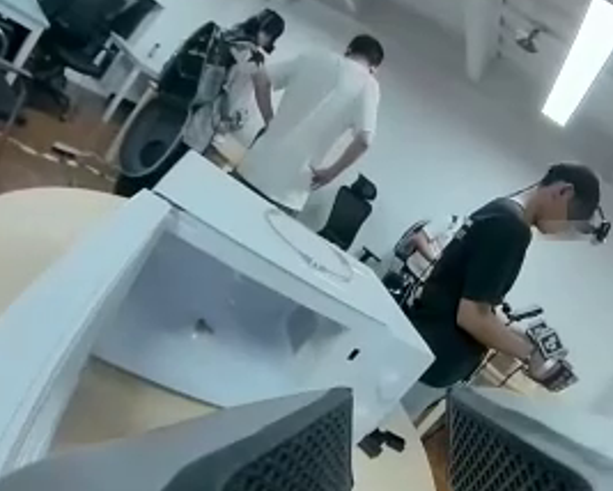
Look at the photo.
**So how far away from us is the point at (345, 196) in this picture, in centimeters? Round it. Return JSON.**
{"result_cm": 302}

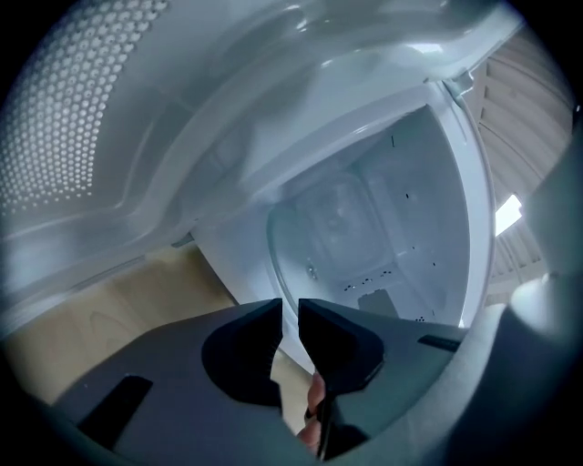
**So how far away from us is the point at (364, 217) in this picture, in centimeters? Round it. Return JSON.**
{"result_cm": 31}

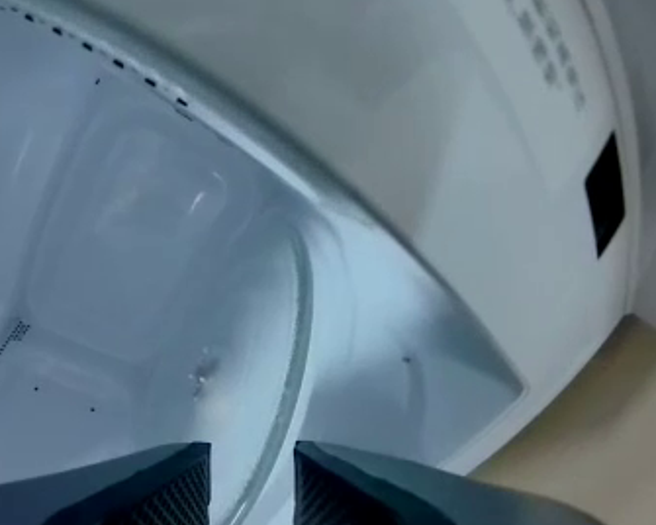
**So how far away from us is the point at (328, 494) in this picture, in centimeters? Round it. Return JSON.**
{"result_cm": 7}

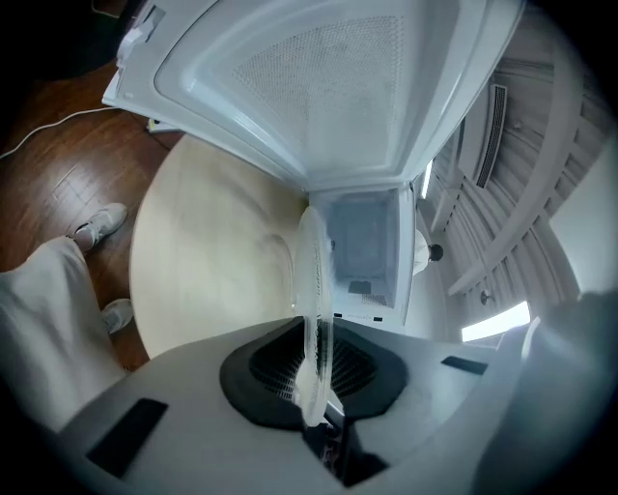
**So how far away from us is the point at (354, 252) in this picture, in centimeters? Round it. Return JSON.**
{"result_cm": 56}

